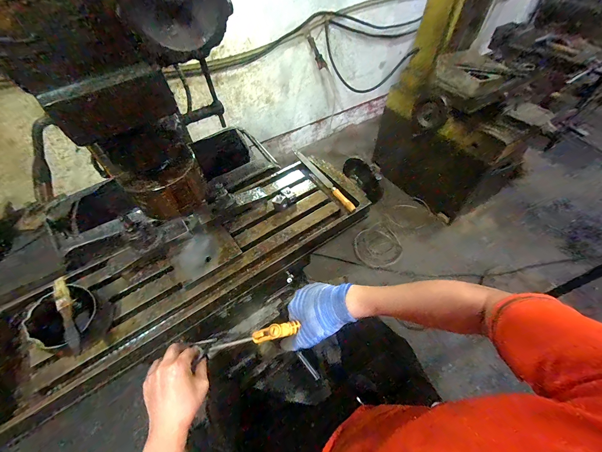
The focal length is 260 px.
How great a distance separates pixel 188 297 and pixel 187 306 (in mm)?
18

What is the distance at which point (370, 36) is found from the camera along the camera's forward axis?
1.82 m

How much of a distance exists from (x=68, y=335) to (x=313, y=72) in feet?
6.27

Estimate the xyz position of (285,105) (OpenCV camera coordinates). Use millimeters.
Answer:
(-113, -874, 1858)

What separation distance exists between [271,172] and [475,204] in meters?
1.45

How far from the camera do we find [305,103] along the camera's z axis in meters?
1.94

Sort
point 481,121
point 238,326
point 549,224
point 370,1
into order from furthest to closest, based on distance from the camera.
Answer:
1. point 370,1
2. point 549,224
3. point 481,121
4. point 238,326

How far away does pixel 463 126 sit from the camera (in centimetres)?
129.3

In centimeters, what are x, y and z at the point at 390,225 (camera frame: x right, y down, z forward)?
(56.1, -0.3, 161.6)

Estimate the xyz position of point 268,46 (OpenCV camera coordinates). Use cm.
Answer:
(-19.1, -106.2, 152.4)

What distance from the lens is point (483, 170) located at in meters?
1.46

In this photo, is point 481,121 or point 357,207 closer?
point 357,207

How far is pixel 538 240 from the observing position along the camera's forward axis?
147.5 centimetres

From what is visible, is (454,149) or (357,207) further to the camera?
(454,149)

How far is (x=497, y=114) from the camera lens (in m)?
1.13

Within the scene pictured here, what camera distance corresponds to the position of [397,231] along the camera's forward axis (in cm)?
162.8

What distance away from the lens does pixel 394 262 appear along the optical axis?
1.61 meters

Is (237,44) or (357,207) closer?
(357,207)

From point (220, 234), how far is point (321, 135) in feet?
6.10

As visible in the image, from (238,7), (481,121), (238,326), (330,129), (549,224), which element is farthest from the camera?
(330,129)

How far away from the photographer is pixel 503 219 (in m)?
1.51

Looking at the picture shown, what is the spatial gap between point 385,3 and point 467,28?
32.81 inches

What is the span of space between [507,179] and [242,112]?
1623 millimetres
